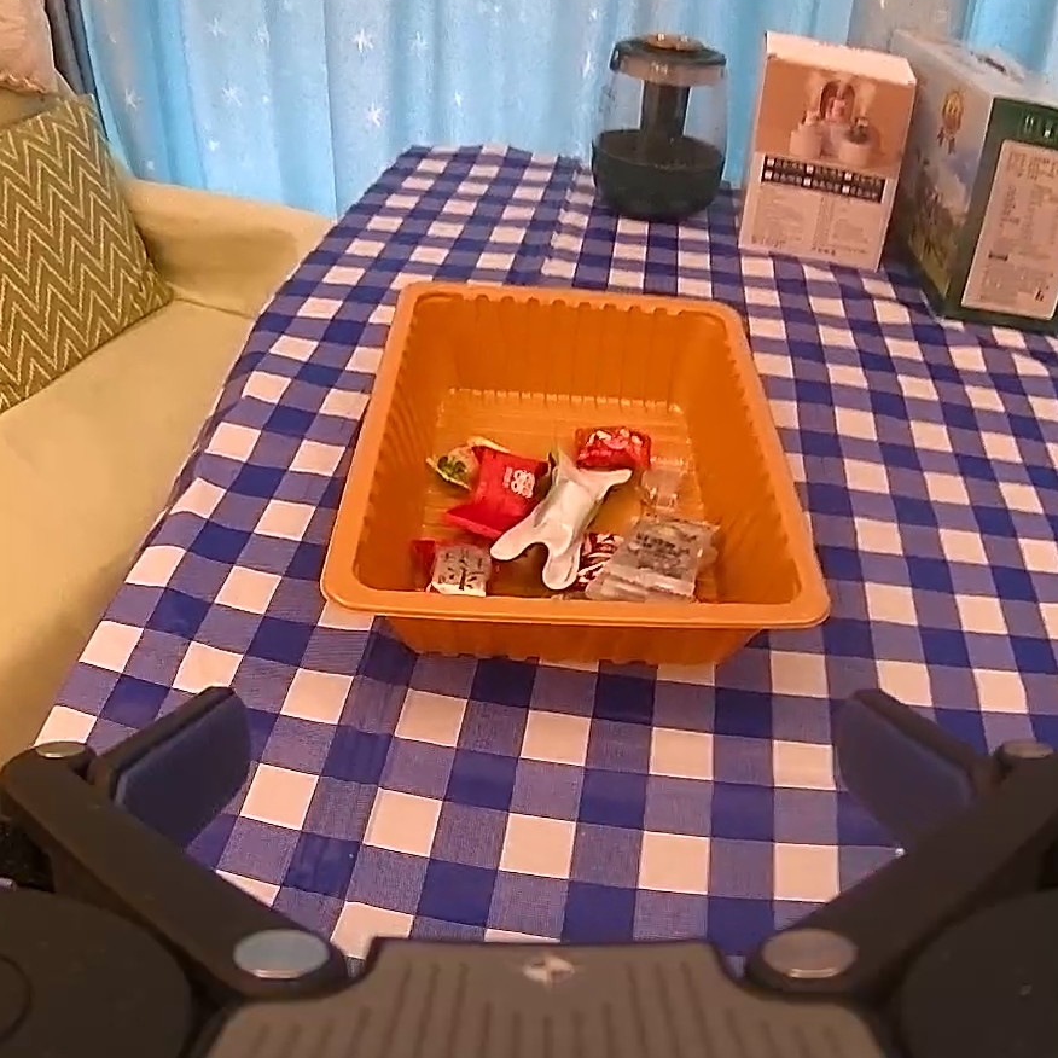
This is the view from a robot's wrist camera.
Q: When the zigzag cushion at [16, 227] is dragged toward the photo's centre, which side of it leads, right or left?
A: Right
Q: Is the zigzag cushion at [16, 227] farther from the left or right edge of the photo?
A: Right
